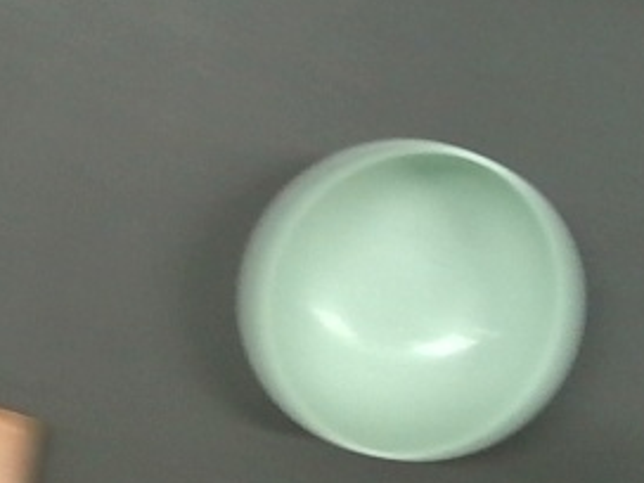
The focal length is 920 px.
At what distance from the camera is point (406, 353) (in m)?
0.44

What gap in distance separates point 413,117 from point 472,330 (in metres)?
0.10

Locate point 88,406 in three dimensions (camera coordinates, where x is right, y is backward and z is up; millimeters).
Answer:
(-117, -449, -82)

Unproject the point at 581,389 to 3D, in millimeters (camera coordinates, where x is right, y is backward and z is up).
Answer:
(124, -448, -72)

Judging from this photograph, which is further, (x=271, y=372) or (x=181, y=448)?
(x=181, y=448)

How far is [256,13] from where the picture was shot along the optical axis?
1.429 feet

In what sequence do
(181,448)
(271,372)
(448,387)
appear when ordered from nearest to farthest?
(271,372)
(448,387)
(181,448)

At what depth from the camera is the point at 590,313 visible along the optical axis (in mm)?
445

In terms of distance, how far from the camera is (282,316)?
0.41m

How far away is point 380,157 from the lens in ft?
1.31

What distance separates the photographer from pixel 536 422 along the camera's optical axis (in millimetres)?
450

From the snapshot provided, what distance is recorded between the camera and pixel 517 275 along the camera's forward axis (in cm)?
41.6

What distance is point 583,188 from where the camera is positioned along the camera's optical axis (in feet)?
1.45

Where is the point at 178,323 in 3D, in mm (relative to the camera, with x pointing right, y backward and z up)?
(-70, -446, -40)

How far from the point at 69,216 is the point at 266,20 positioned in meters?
0.13

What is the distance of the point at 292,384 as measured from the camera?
402mm

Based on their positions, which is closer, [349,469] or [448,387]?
[448,387]

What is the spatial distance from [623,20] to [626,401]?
0.571 ft

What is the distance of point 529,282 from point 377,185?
7.9 cm

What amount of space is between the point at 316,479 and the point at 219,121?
0.18 m

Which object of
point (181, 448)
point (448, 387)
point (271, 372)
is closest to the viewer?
point (271, 372)

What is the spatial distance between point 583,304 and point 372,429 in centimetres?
11.9
